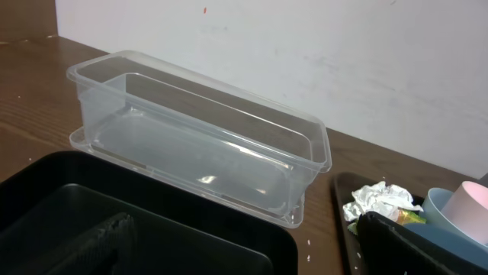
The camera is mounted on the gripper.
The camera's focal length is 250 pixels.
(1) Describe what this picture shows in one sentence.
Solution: A clear plastic container sits behind an empty black tray, with another dark tray on the right holding a crumpled white item and some pink and blue dishware.
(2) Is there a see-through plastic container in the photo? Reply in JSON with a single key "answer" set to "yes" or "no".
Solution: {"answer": "yes"}
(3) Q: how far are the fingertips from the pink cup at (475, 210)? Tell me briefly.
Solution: The gap is 402 millimetres.
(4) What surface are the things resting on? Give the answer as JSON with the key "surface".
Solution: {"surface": "brown wooden tabletop"}
